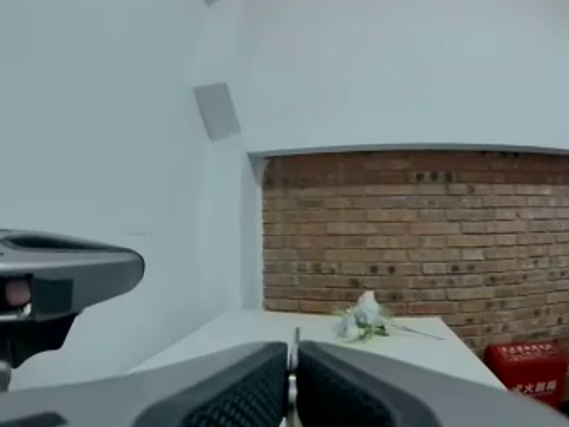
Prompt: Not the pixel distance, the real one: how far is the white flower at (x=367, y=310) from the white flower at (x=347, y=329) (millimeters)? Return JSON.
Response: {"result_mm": 78}

